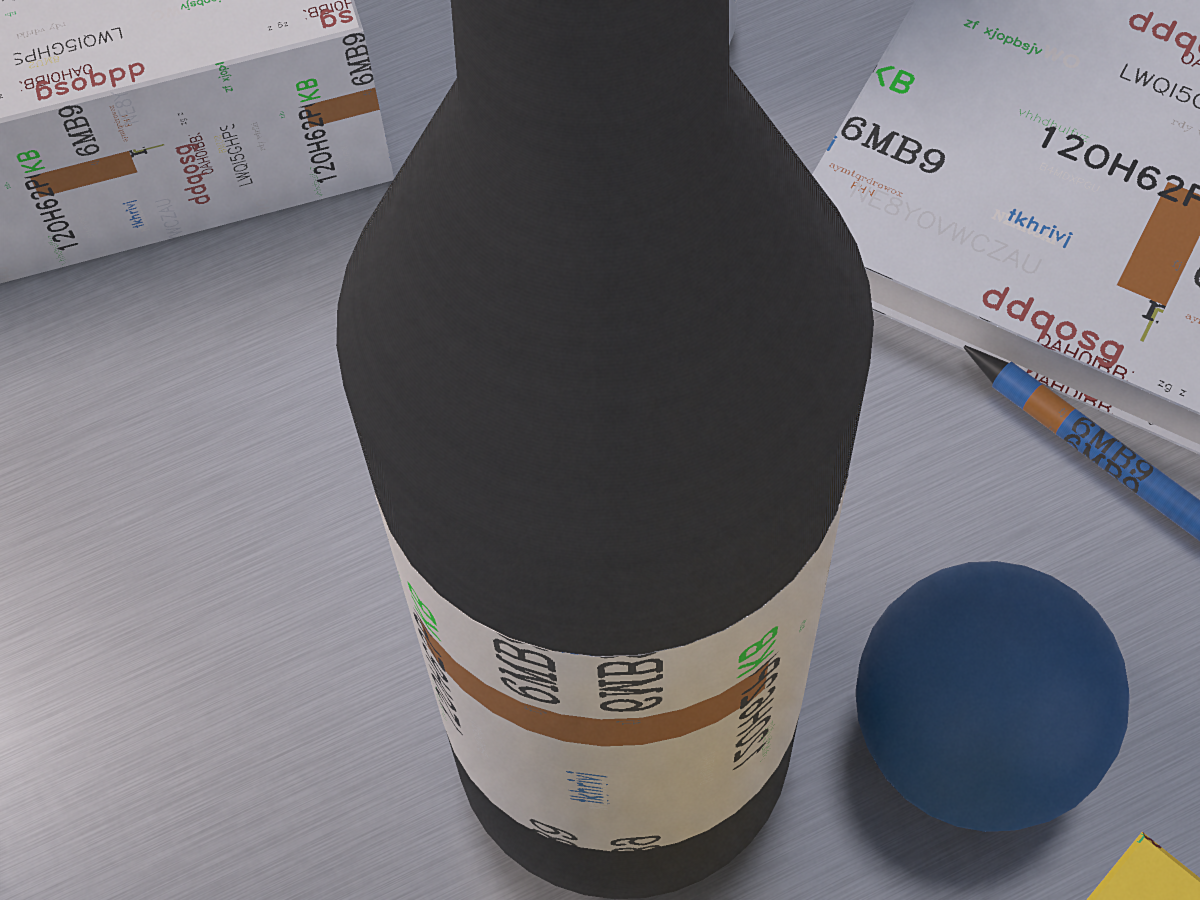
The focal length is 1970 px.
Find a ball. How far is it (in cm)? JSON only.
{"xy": [992, 696], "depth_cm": 38.9}
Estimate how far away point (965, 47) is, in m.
0.51
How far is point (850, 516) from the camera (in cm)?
46.7
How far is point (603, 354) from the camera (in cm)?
23.9
